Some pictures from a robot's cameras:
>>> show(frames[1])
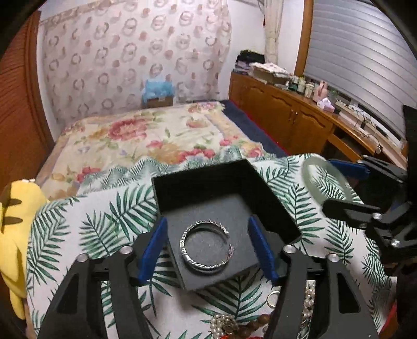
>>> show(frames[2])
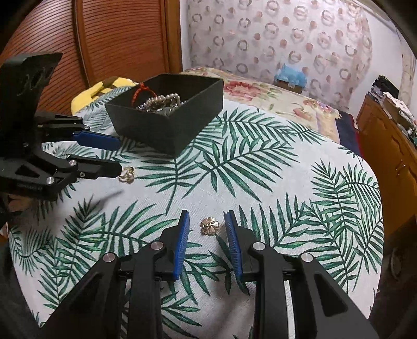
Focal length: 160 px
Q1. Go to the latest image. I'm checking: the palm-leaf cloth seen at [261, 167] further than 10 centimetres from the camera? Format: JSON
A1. {"result": true}

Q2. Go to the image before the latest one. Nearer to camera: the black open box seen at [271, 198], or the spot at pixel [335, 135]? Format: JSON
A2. {"result": "black open box seen at [271, 198]"}

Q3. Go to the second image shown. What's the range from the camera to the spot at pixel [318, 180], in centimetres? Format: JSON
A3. {"result_cm": 15.9}

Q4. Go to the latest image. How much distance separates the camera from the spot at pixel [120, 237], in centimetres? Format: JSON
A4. {"result_cm": 12.6}

